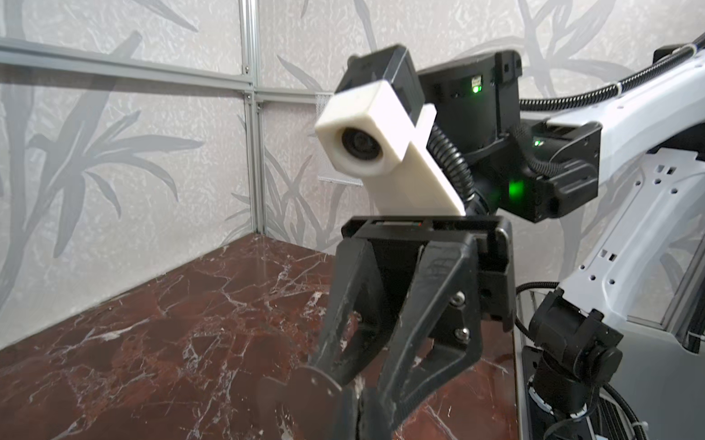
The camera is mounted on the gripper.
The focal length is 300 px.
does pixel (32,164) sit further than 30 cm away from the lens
Yes
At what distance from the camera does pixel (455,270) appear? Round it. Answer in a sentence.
I'd estimate 14 cm.
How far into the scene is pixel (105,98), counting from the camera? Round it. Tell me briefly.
About 57 cm from the camera.
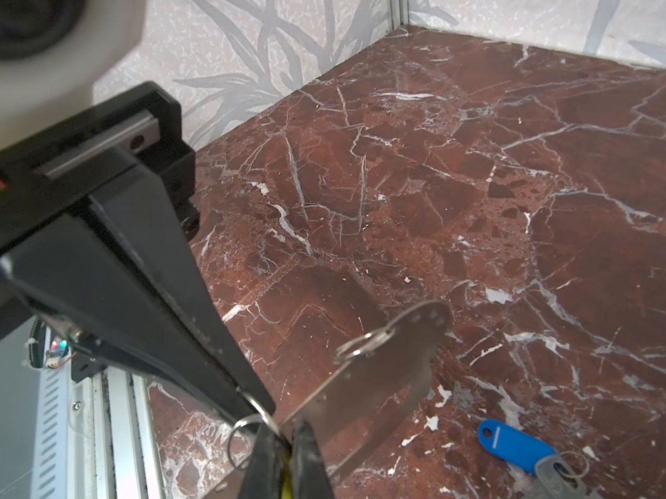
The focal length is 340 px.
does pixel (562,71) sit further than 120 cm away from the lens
No
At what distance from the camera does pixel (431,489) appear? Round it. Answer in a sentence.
I'd estimate 25 cm.
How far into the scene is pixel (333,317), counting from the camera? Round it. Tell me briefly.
About 35 cm from the camera.
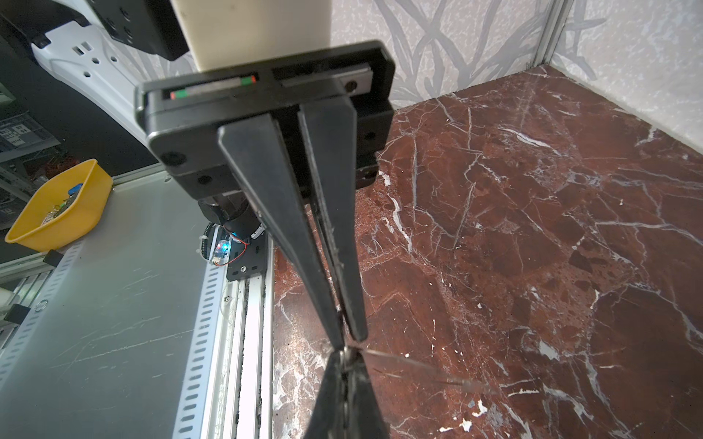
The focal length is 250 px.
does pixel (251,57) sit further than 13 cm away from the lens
No
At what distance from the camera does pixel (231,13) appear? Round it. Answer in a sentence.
I'd estimate 8 cm.
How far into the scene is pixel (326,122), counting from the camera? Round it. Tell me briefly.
About 9 cm from the camera.
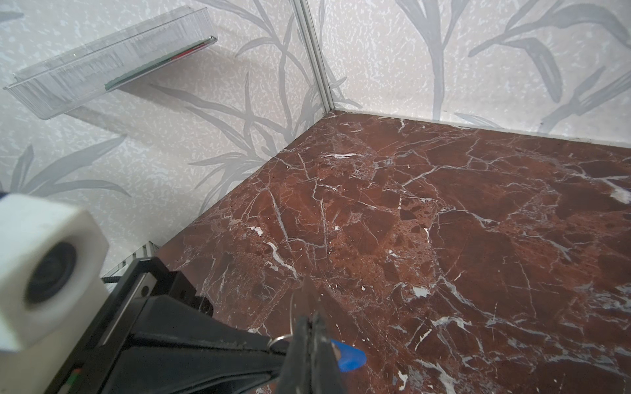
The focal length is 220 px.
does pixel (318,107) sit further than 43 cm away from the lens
Yes
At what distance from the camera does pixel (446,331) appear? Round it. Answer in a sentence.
I'd estimate 27 cm.
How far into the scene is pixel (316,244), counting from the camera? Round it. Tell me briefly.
About 42 cm from the camera.
